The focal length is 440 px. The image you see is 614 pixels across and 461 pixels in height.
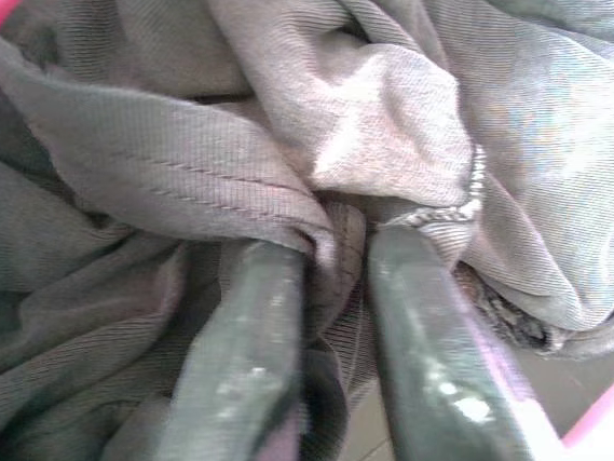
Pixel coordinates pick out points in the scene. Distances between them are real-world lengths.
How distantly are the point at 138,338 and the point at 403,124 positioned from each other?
0.221 feet

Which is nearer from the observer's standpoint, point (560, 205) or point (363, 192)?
point (363, 192)

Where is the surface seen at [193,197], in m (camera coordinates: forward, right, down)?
(0.072, -0.019, -0.006)

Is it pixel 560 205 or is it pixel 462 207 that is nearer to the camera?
pixel 462 207

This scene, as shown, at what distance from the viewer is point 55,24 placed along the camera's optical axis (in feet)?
0.283

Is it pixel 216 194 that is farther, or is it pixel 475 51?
pixel 475 51

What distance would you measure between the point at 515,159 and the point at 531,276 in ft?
0.094

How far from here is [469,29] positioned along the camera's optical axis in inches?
4.41

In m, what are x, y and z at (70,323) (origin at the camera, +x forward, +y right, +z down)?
(0.089, -0.048, 0.019)

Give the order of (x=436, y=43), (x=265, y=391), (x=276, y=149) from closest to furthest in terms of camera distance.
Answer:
(x=265, y=391) → (x=276, y=149) → (x=436, y=43)

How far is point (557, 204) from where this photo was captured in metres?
0.109

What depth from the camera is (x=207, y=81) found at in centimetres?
9.0

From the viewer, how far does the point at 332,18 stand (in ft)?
0.289

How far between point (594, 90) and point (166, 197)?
0.345ft

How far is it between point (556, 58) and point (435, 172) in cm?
5.7

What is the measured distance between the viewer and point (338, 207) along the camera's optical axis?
8.2cm

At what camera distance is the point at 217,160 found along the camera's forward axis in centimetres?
6.9

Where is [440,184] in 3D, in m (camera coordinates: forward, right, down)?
(0.082, 0.025, -0.009)

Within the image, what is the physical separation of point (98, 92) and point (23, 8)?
0.117 feet

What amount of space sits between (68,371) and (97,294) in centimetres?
1.6

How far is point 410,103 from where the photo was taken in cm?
8.4

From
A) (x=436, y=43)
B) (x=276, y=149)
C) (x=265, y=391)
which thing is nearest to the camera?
(x=265, y=391)

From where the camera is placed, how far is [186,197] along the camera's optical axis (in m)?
0.072
